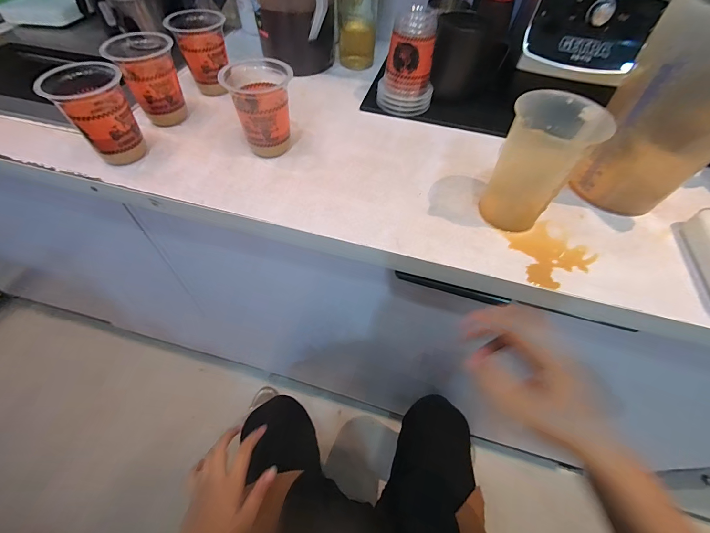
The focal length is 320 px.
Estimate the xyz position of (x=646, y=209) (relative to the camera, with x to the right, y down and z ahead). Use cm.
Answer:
(39.6, -7.7, 43.6)

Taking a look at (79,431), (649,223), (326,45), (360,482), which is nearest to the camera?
(649,223)

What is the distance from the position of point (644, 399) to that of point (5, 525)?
6.321 ft

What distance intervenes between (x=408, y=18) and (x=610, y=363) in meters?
1.240

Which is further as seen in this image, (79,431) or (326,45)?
(79,431)

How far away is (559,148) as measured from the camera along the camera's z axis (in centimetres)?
32.3

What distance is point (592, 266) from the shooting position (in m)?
0.381

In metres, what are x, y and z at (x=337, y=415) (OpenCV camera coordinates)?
(-0.060, 0.513, 1.108)

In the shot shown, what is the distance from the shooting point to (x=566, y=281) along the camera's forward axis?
36.6 cm

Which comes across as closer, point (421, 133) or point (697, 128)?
point (697, 128)

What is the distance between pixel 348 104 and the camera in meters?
0.570

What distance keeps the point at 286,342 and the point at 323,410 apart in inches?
14.29

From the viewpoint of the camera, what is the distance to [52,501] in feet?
3.183

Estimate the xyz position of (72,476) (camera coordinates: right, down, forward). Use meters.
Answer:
(-0.898, 0.667, 1.021)

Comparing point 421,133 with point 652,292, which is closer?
point 652,292

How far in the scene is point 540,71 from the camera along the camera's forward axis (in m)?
0.505

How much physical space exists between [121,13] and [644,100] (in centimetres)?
84.4

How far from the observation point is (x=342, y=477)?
1017 millimetres

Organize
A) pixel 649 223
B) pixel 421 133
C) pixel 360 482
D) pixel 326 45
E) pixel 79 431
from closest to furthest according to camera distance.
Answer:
pixel 649 223
pixel 421 133
pixel 326 45
pixel 360 482
pixel 79 431

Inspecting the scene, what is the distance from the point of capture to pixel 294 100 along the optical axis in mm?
557

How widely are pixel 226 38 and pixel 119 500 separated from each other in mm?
1399

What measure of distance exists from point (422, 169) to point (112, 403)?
53.66 inches

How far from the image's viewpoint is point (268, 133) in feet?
1.444
